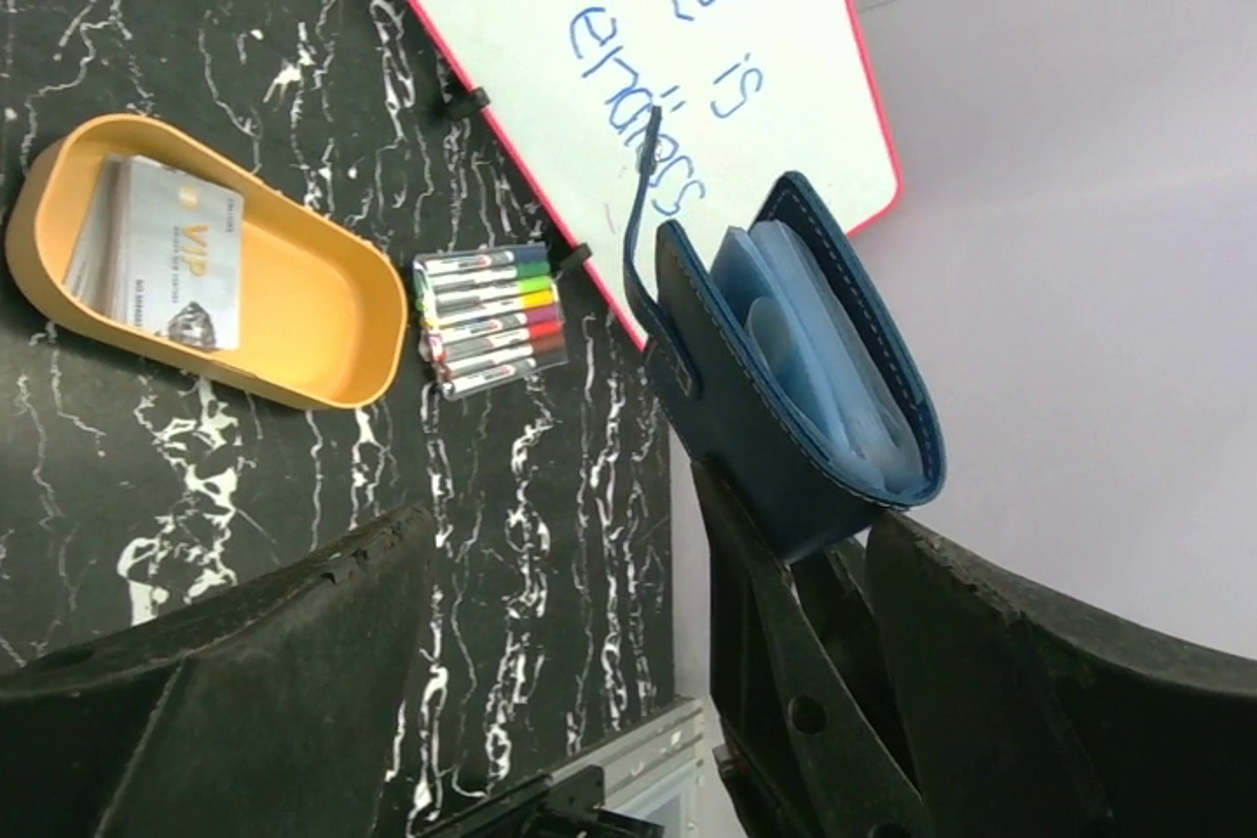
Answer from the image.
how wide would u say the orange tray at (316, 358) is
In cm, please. About 10.8 cm
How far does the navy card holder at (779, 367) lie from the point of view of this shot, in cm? About 15.2 cm
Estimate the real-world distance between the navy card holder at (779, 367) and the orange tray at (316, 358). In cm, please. About 38.2 cm
